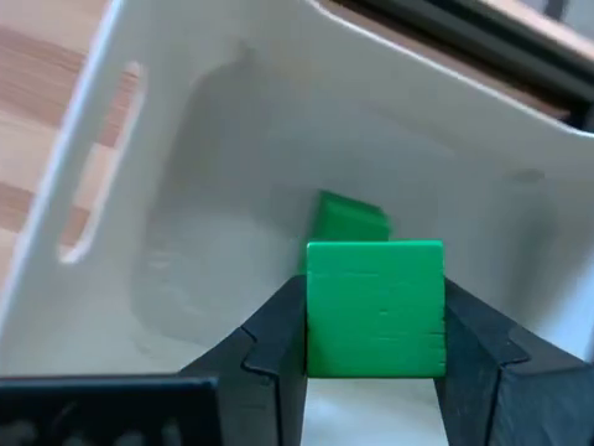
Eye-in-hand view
**Please tell me the depth of the green block @ (374, 307) as seen from the camera. Report lengths in cm.**
8.7cm

**Along the viewing direction, how far away is the surface at (236, 317), in cm?**
18.4cm

**Depth reading at the surface at (506, 216), in cm?**
19.2cm

**What's the camera's distance to the surface at (395, 221), in cm?**
19.2cm

**For this image, determine the depth of the surface at (457, 36). Report lengths in cm.**
18.7cm

